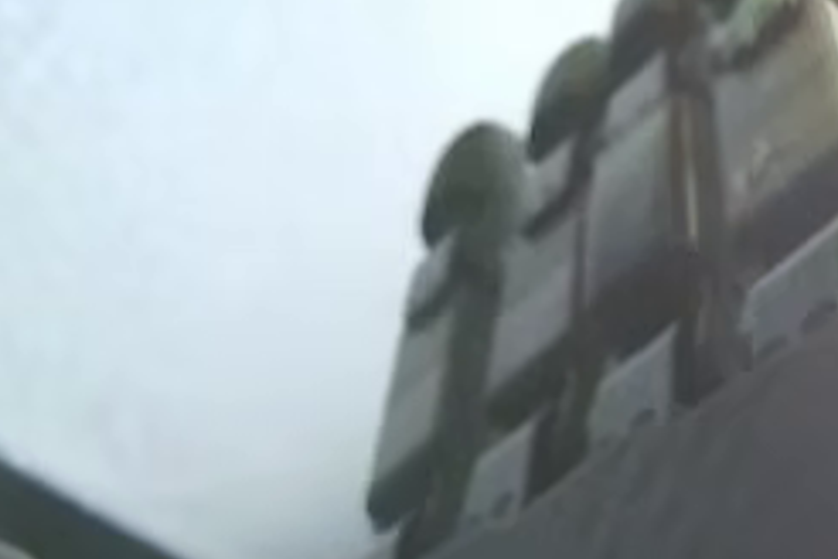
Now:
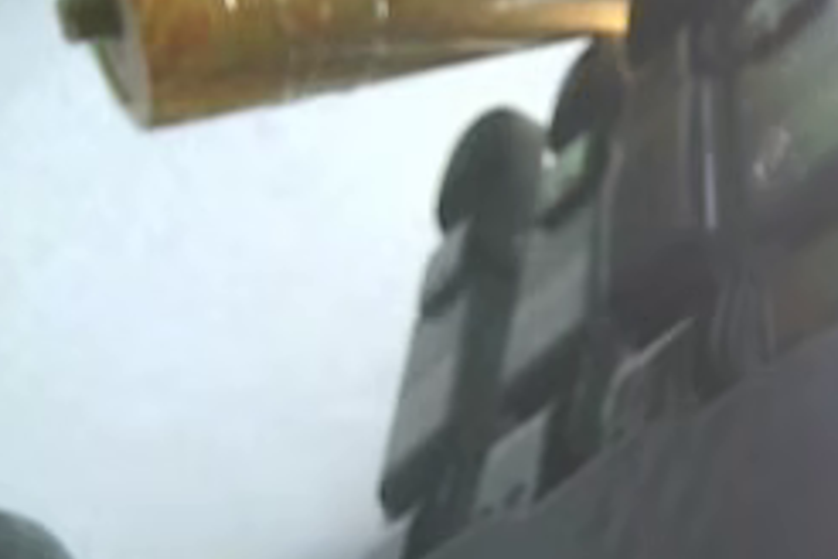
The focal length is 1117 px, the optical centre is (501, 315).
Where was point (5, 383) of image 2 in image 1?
[99, 218]
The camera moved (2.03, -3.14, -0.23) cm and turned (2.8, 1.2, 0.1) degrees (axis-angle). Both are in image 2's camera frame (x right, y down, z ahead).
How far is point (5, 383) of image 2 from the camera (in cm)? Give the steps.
In image 1: (99, 218)
Lens distortion: small
With the camera's turn undone = (99, 218) rotated by (-2.8, -1.2, -0.1) degrees = (74, 273)
Disparity in y = 273 - 383 = -110 px
Pixels from centre = 273 - 315 = -42 px
Depth = (focal length * move down - pixels from centre * move ahead) / disparity = (1117 * (-3.14) - (-42) * (-0.23)) / (-110) = (-3507.38 - 9.66) / (-110) = -3517.04 / (-110) = 32.0 cm
